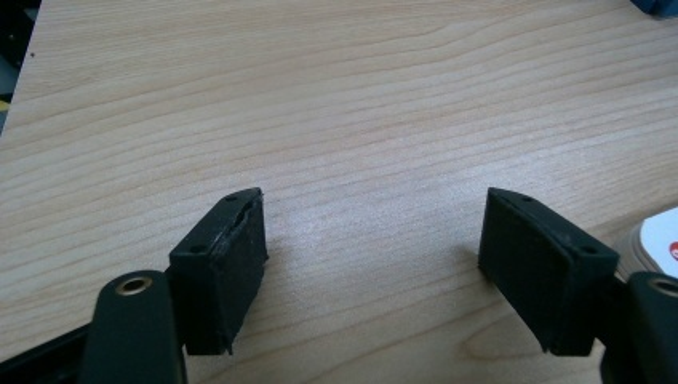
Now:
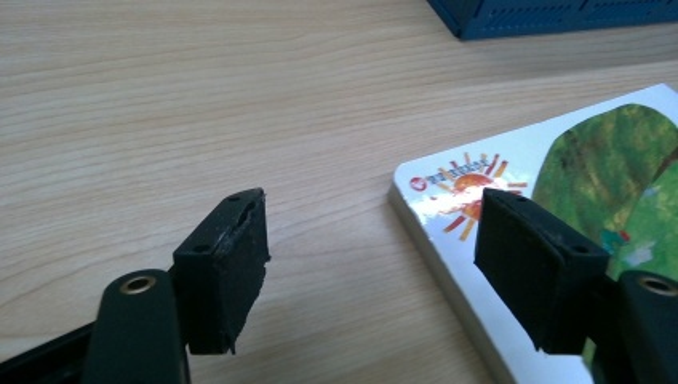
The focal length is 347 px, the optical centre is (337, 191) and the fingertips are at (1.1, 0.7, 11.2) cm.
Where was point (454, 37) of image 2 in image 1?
[646, 14]
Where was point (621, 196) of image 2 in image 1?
out of view
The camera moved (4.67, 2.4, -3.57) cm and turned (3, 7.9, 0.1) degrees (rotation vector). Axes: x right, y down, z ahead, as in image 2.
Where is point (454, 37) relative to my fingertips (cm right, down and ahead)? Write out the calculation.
Same point in image 1: (646, 14)
Lens distortion: small
With the camera's turn undone = (646, 14) rotated by (-3, -7.9, -0.1) degrees = (563, 52)
Disparity in x = 563 − 454 = 109 px
Pixels from centre = 563 − 337 = 226 px
Depth = (focal length × move right − pixels from centre × move ahead) ÷ disparity = (347 × 4.67 − 226 × (-3.57)) ÷ 109 = (1620.49 − (-806.82)) ÷ 109 = 2427.31 ÷ 109 = 22.3 cm
Right of the camera = (x − centre x) × depth ÷ focal length = (454 − 337) × 22.3 ÷ 347 = 7.5 cm
Down from the camera = (y − centre y) × depth ÷ focal length = (37 − 191) × 22.3 ÷ 347 = -9.9 cm
Offset = (right, down, depth) − fingertips = (7.5, -9.9, 22.3) − (1.1, 0.7, 11.2) = (6.4, -10.6, 11.1) cm
Would closing now pinch that exact spot? no
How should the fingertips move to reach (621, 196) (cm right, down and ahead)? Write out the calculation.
Same point in image 1: out of view, so can't triangulate
Depth by eye ≈ 15.3 cm
Right of the camera ≈ 12.7 cm
Down from the camera ≈ 0.2 cm
Offset = (right, down, depth) − fingertips = (12.7, 0.2, 15.3) − (1.1, 0.7, 11.2) = (11.6, -0.5, 4.1) cm
Would closing now pinch that exact spot? no
